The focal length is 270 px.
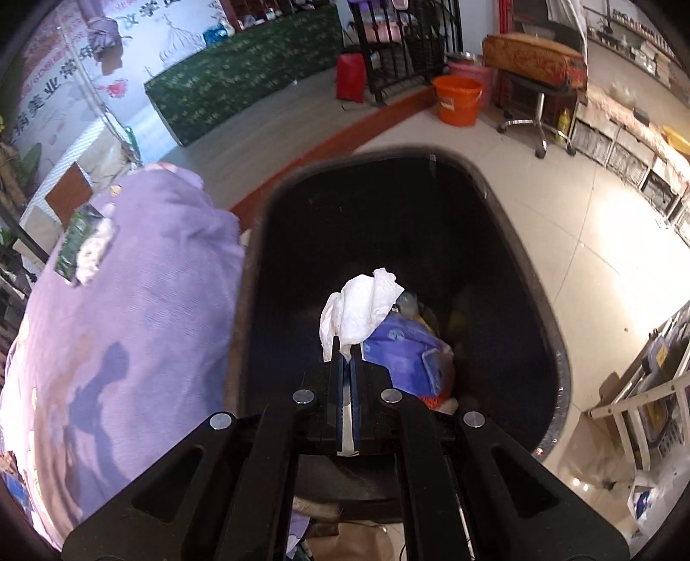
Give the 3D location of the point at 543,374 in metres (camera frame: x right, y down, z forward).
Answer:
(0.115, 0.056, 0.117)

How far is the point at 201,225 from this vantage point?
21.0cm

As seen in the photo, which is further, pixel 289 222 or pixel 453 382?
pixel 453 382

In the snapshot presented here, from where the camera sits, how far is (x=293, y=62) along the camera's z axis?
177.4cm

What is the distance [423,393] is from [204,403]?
26.5cm

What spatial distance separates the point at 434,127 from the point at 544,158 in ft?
2.114

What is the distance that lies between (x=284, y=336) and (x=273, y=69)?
248.3 cm

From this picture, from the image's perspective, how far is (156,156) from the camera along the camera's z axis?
6.052 ft

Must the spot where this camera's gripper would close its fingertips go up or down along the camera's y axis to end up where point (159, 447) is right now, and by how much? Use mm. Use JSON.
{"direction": "down", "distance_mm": 69}

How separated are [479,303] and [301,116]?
1.591 meters

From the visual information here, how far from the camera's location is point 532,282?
13.7 cm

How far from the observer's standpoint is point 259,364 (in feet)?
0.553

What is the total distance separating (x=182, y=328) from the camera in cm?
15.7

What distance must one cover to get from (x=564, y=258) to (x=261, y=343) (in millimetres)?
1006

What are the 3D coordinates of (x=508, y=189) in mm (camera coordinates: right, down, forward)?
(681, -382, 927)

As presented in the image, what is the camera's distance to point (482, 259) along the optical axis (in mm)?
204

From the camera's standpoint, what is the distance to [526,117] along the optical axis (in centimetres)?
113.2

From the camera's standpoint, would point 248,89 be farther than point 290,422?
Yes

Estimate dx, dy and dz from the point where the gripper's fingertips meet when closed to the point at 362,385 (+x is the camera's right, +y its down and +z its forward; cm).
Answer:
(0.4, 0.0, -4.2)

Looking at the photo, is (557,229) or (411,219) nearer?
(411,219)

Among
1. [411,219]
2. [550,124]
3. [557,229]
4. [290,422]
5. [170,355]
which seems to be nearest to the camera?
[290,422]

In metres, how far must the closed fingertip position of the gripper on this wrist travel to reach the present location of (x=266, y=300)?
0.096

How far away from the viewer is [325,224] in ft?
0.979

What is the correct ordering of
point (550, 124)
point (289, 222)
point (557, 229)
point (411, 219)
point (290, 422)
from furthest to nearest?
point (550, 124) > point (557, 229) > point (411, 219) > point (289, 222) > point (290, 422)

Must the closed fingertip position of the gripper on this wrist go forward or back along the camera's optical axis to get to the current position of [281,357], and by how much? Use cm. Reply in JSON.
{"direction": "forward", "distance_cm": 7.6}

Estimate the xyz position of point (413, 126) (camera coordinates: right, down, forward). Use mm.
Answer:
(380, -871, 1301)
